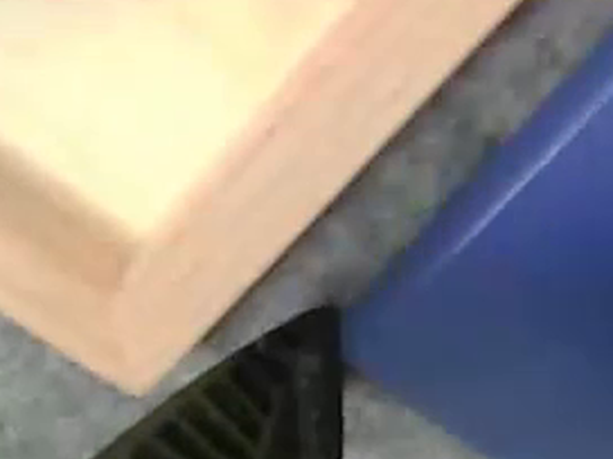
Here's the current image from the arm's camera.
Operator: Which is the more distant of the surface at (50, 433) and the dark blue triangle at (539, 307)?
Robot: The surface at (50, 433) is further away.
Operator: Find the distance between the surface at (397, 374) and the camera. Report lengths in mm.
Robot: Depth: 111 mm.
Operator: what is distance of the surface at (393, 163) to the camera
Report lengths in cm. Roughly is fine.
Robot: 11 cm, roughly.
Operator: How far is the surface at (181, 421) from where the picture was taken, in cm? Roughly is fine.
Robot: The depth is 10 cm.
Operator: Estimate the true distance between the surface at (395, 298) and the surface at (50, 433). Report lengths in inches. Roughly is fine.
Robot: Somewhere around 2 in.
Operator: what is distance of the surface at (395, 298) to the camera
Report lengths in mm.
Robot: Roughly 107 mm.
